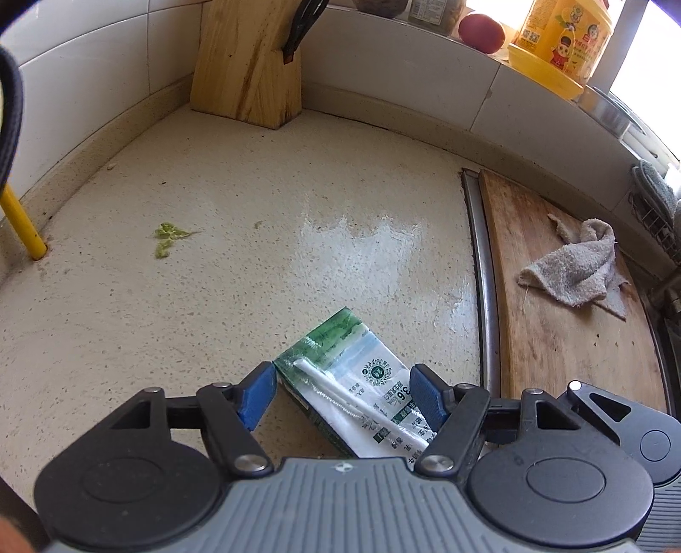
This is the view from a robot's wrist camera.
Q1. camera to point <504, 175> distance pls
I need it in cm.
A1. 43.4 cm

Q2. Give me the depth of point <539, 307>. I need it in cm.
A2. 25.1 cm

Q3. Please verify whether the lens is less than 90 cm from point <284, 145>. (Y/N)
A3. Y

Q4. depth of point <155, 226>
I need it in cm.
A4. 24.1 cm

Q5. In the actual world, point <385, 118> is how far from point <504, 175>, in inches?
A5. 8.1 in

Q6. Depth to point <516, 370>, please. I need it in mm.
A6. 208 mm

